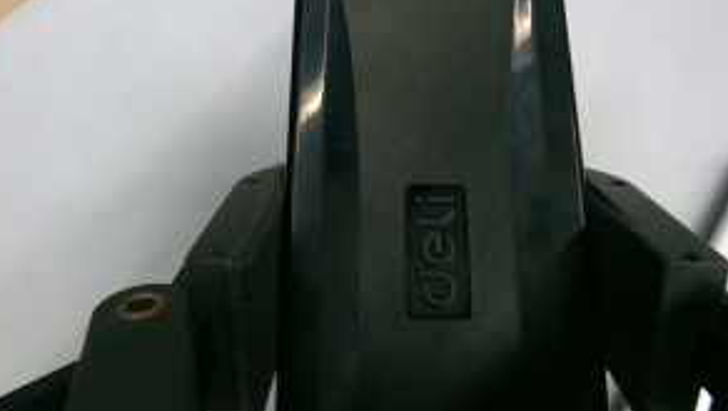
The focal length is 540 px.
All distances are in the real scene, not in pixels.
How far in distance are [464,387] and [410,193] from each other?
0.090ft

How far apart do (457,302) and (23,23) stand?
0.687 feet

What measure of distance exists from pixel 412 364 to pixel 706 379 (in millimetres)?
36

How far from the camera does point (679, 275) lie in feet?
0.20

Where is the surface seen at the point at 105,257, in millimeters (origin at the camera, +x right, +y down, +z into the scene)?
(-81, 16, 173)

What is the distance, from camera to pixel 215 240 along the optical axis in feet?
0.23

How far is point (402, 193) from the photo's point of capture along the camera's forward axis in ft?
0.26

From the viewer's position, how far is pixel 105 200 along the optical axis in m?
0.18

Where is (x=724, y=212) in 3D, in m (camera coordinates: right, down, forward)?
(0.119, 0.003, 0.174)

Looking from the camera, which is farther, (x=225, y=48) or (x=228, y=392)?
(x=225, y=48)

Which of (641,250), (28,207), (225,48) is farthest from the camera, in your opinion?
(225,48)

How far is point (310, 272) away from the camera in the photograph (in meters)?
0.08

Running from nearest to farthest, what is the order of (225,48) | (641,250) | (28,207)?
(641,250) < (28,207) < (225,48)

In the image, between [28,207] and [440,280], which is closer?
[440,280]

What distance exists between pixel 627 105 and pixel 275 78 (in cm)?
12.9

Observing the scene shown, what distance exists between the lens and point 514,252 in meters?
0.08

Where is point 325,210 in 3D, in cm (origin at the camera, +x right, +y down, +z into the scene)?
(-0.6, 0.1, 7.9)

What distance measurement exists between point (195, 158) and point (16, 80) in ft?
0.25

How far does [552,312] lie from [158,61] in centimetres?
17.4

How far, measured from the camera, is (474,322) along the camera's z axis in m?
0.07

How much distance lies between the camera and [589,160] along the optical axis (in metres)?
0.18

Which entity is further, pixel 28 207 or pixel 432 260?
pixel 28 207

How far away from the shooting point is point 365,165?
0.263 feet
